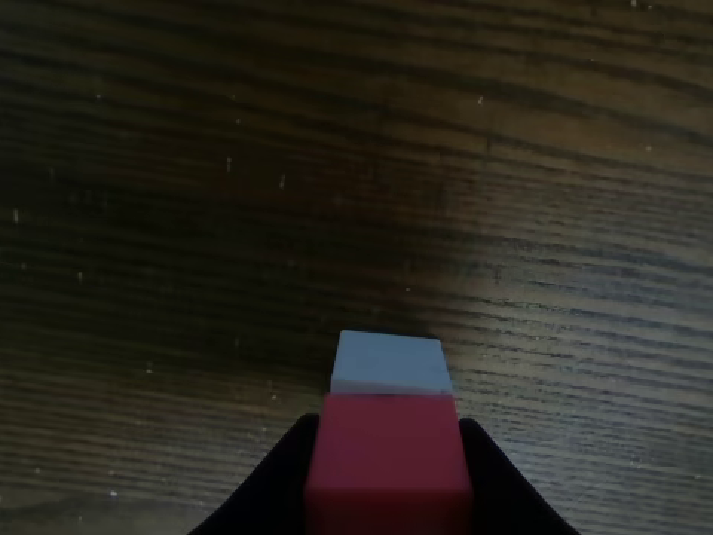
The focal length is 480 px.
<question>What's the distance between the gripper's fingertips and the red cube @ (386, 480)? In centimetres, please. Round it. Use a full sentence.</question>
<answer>Measured at the fingertips, my distance to the red cube @ (386, 480) is 2 cm.</answer>
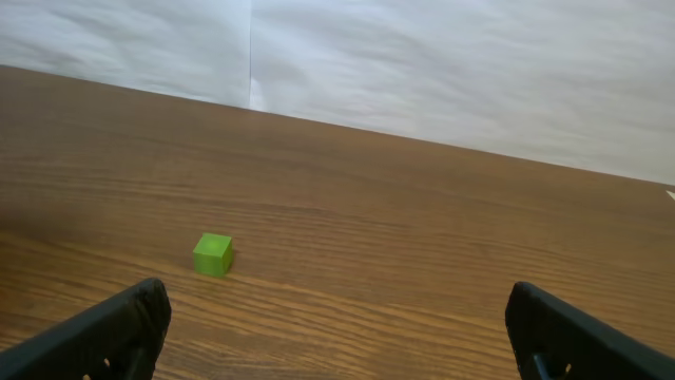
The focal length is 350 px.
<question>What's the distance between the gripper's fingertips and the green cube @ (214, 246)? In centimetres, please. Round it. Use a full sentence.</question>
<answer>Measured at the fingertips, my distance to the green cube @ (214, 246) is 24 cm.</answer>
